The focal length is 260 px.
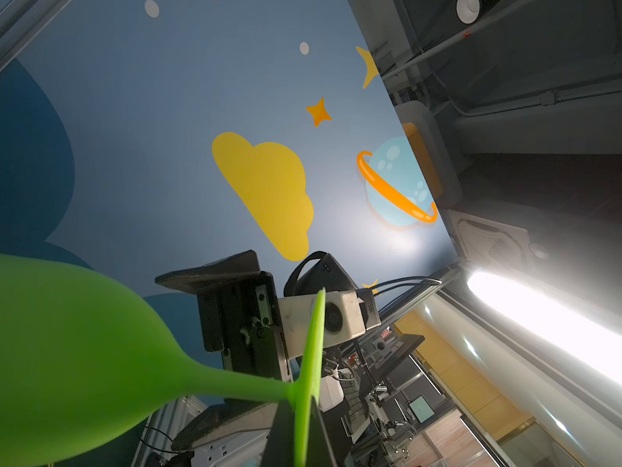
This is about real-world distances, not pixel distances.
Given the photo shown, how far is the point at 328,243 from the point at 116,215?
1.773 feet

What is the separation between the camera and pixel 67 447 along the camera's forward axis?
0.08 meters

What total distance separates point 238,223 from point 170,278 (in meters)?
0.52

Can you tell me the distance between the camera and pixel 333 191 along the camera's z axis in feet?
2.35

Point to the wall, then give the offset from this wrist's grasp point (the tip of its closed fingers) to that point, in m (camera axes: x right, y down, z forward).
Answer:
(149,162), offset (-0.364, -0.208, 0.503)

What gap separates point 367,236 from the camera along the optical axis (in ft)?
2.56

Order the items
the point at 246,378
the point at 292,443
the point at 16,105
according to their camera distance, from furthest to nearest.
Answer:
the point at 16,105
the point at 246,378
the point at 292,443

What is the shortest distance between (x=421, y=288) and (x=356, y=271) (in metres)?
0.23

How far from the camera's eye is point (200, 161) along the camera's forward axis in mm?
616

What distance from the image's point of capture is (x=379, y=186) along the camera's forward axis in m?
0.75

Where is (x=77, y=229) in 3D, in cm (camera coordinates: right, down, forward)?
(-55.5, -1.0, 58.8)

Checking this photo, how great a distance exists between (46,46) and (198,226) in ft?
1.35

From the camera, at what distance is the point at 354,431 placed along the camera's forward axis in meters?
0.80

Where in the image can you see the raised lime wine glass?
(27,356)

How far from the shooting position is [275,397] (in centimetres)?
9.4

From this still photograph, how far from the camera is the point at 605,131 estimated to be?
1.72m

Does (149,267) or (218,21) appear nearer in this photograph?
(218,21)

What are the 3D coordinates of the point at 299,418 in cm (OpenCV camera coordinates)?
(-0.4, 5.2, 7.5)

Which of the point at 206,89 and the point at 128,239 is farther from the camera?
the point at 128,239
